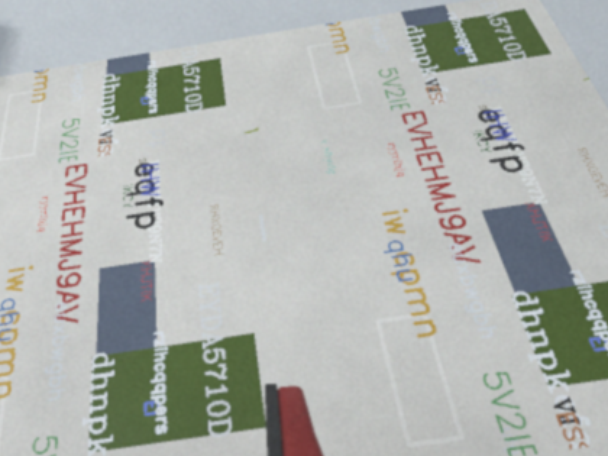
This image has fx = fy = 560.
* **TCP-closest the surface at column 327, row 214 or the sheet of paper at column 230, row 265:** the sheet of paper at column 230, row 265
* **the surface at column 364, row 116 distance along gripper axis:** 104 millimeters
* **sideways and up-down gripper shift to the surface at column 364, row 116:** right by 66 millimeters / up by 53 millimeters
